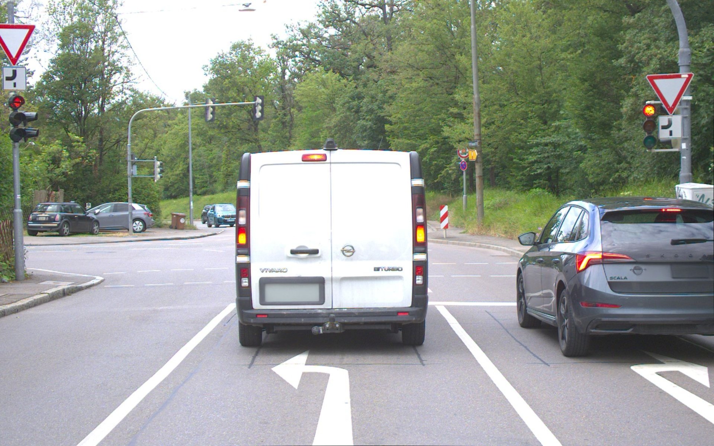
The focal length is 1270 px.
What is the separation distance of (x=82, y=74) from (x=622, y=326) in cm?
6432

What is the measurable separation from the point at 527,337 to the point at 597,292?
2700mm

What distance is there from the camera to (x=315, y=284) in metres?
11.9

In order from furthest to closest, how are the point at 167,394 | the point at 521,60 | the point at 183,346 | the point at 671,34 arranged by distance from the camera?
the point at 521,60 → the point at 671,34 → the point at 183,346 → the point at 167,394

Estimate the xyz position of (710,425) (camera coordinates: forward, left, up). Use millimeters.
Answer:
(8375, -2337, -1354)

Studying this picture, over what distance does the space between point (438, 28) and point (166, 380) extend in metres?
62.7

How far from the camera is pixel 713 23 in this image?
102 feet

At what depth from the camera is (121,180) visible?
7393 cm

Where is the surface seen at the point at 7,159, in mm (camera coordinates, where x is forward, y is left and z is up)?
(22992, 6265, 1055)

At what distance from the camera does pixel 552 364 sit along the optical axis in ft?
37.4

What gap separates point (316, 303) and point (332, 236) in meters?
0.64

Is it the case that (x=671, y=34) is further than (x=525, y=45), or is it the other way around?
(x=525, y=45)

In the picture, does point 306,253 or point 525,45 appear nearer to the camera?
point 306,253

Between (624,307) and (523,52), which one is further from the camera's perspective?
(523,52)

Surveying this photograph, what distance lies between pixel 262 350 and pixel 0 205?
11897 mm

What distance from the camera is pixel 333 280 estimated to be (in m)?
11.8

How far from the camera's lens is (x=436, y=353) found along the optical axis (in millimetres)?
12253

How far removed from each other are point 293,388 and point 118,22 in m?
64.9

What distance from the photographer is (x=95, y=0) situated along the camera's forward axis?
239 feet

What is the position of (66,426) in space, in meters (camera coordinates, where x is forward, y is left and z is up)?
(8.44, 1.91, -1.37)

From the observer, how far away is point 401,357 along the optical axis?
11.9 metres

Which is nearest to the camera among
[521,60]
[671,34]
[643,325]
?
[643,325]

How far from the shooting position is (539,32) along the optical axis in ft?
163
